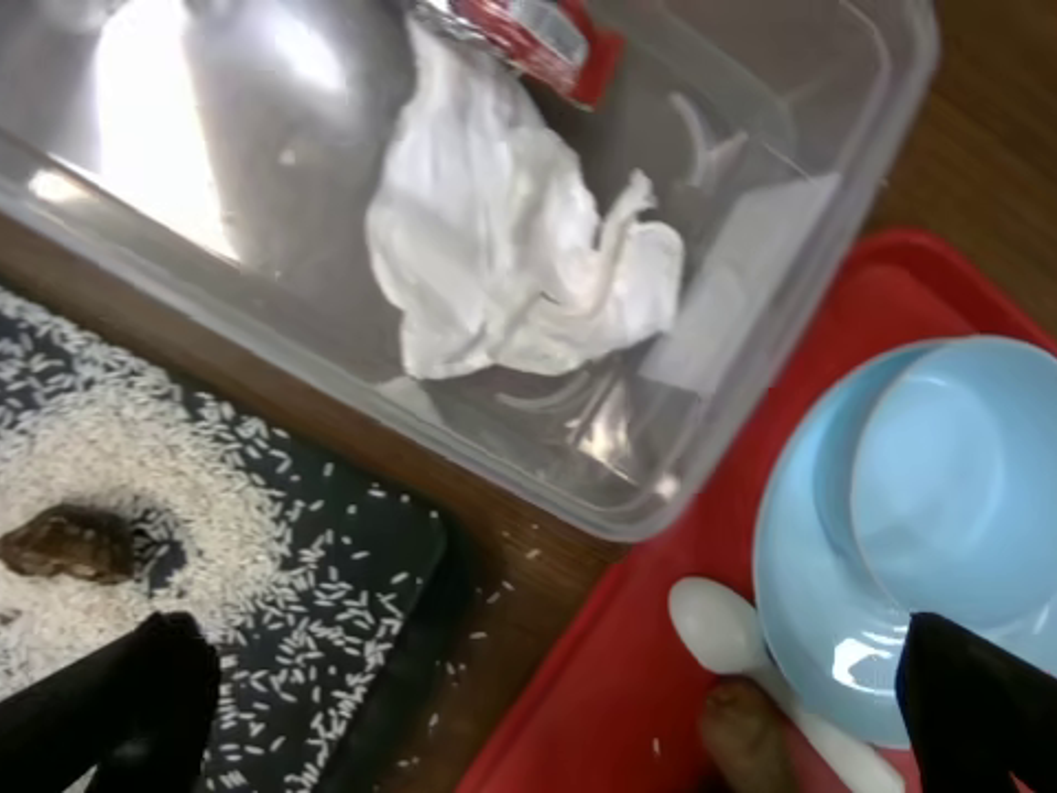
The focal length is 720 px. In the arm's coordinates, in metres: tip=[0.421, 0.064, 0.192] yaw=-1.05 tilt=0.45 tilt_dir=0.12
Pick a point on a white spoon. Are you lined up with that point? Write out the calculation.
White spoon: at (721, 628)
Spot straight below the gripper: (462, 460)
Error right in the image ≈ 0.111 m
Error up in the image ≈ -0.075 m
Image right, in the arm's axes = (cos(yaw), sin(yaw)) = (cos(-1.05), sin(-1.05)) = (0.498, -0.867)
Image up, in the arm's axes = (-sin(yaw), cos(yaw)) = (0.867, 0.498)
Move = error right × image right + error up × image up = 0.111 × (0.498, -0.867) + (-0.075) × (0.867, 0.498) = (-0.010, -0.134) m
Target = tip + move = (0.421, 0.064) + (-0.010, -0.134) = (0.411, -0.070) m
Distance to move = √((-0.010)² + (-0.134)²) = 0.134 m
Lined up (within 0.02 m)? 0.134 ≥ 0.02, so no
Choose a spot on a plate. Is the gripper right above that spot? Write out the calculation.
Plate: at (804, 578)
Spot straight below the gripper: (462, 460)
Error right in the image ≈ 0.153 m
Error up in the image ≈ -0.055 m
Image right, in the arm's axes = (cos(yaw), sin(yaw)) = (cos(-1.05), sin(-1.05)) = (0.498, -0.867)
Image up, in the arm's axes = (-sin(yaw), cos(yaw)) = (0.867, 0.498)
Move = error right × image right + error up × image up = 0.153 × (0.498, -0.867) + (-0.055) × (0.867, 0.498) = (0.029, -0.160) m
Target = tip + move = (0.421, 0.064) + (0.029, -0.160) = (0.450, -0.096) m
Distance to move = √(0.029² + (-0.160)²) = 0.163 m
Lined up (within 0.02 m)? 0.163 ≥ 0.02, so no
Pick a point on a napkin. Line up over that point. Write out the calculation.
Napkin: at (511, 243)
Spot straight below the gripper: (462, 460)
Error right in the image ≈ 0.016 m
Error up in the image ≈ 0.083 m
Image right, in the arm's axes = (cos(yaw), sin(yaw)) = (cos(-1.05), sin(-1.05)) = (0.498, -0.867)
Image up, in the arm's axes = (-sin(yaw), cos(yaw)) = (0.867, 0.498)
Move = error right × image right + error up × image up = 0.016 × (0.498, -0.867) + 0.083 × (0.867, 0.498) = (0.080, 0.027) m
Target = tip + move = (0.421, 0.064) + (0.080, 0.027) = (0.501, 0.091) m
Distance to move = √(0.080² + 0.027²) = 0.084 m
Lined up already (within 0.02 m)? 0.084 ≥ 0.02, so no
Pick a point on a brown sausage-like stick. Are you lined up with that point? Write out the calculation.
Brown sausage-like stick: at (747, 728)
Spot straight below the gripper: (462, 460)
Error right in the image ≈ 0.116 m
Error up in the image ≈ -0.111 m
Image right, in the arm's axes = (cos(yaw), sin(yaw)) = (cos(-1.05), sin(-1.05)) = (0.498, -0.867)
Image up, in the arm's axes = (-sin(yaw), cos(yaw)) = (0.867, 0.498)
Move = error right × image right + error up × image up = 0.116 × (0.498, -0.867) + (-0.111) × (0.867, 0.498) = (-0.038, -0.156) m
Target = tip + move = (0.421, 0.064) + (-0.038, -0.156) = (0.383, -0.092) m
Distance to move = √((-0.038)² + (-0.156)²) = 0.161 m
Lined up (within 0.02 m)? 0.161 ≥ 0.02, so no
